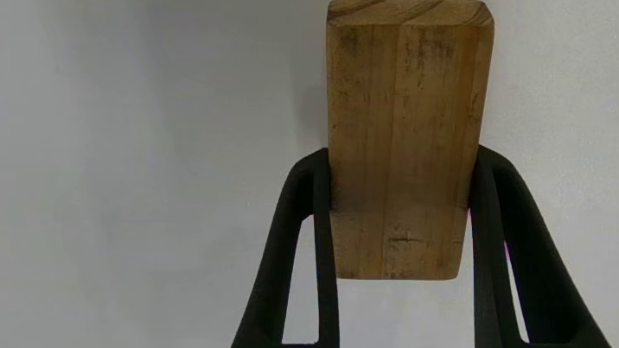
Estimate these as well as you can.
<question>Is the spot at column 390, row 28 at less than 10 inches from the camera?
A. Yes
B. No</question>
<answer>A. Yes</answer>
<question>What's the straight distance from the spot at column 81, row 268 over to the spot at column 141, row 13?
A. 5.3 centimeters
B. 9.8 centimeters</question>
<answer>B. 9.8 centimeters</answer>
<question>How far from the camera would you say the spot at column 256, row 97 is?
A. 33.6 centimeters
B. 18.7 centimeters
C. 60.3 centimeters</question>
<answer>B. 18.7 centimeters</answer>
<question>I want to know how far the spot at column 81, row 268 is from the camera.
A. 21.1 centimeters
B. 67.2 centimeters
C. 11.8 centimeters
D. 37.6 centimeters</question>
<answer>A. 21.1 centimeters</answer>
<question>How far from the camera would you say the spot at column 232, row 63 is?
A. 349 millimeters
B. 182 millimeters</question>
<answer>B. 182 millimeters</answer>
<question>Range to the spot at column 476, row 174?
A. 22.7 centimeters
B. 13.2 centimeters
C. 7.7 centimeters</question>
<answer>B. 13.2 centimeters</answer>
